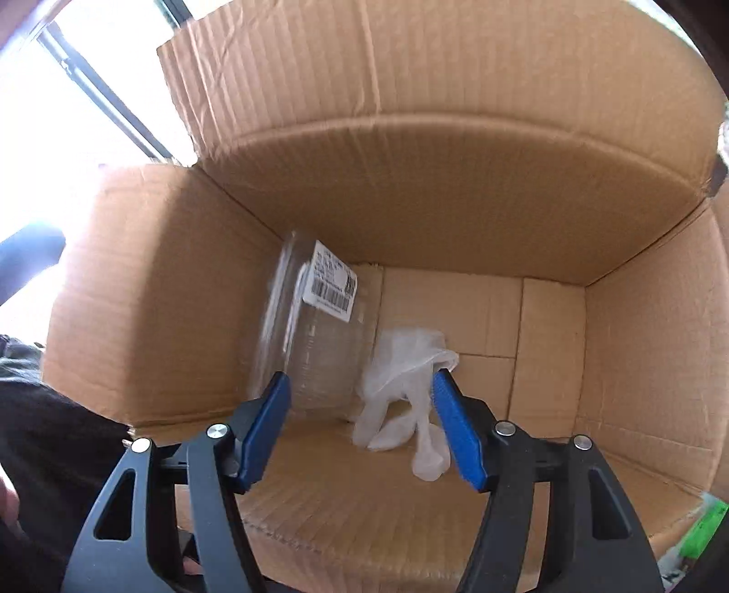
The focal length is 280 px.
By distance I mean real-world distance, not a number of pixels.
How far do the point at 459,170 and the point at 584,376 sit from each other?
218 mm

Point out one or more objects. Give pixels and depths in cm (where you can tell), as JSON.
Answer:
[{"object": "clear plastic container", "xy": [318, 328]}, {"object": "crumpled white plastic glove", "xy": [401, 364], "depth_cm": 22.2}]

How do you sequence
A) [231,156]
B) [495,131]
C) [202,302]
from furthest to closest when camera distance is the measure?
[202,302] → [231,156] → [495,131]

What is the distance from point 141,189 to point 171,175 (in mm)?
20

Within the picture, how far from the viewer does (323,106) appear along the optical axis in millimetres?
87

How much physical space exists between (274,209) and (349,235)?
0.185ft

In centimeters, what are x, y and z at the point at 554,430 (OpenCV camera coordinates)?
(17.1, 11.5, 18.8)

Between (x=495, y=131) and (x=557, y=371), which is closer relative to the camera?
(x=495, y=131)

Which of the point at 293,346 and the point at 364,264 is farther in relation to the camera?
the point at 364,264

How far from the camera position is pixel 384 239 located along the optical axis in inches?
7.56

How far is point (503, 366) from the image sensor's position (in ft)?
0.700

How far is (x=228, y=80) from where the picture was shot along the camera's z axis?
0.081 m

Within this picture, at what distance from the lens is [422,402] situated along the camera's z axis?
0.659ft

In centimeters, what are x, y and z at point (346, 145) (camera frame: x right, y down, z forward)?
(-0.6, -6.3, 10.1)

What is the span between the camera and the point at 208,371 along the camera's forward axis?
16.2cm

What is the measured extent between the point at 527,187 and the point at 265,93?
11.7 cm

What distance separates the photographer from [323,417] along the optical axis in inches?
8.41

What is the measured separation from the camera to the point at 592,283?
186 millimetres
